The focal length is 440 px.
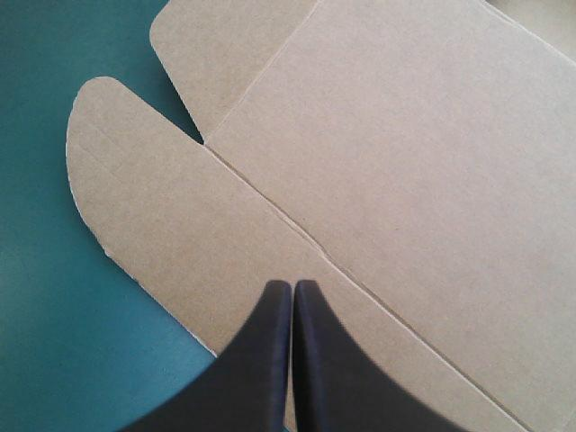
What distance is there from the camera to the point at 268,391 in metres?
0.07

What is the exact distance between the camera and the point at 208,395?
68 mm

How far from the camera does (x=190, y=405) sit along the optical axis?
6.5 centimetres

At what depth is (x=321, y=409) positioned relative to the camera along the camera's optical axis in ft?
0.21

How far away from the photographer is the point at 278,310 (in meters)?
0.10

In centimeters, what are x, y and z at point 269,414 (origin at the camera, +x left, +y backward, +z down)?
(0.2, -6.3, 3.1)

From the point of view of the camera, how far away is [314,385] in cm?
7.2

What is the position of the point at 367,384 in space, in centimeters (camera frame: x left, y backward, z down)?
(-1.3, -7.3, 3.1)

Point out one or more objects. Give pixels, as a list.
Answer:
- flat lid (406, 161)

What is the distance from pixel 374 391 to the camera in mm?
70

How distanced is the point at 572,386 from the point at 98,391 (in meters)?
0.28

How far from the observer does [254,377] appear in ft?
0.24

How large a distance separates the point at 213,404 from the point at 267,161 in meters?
0.23
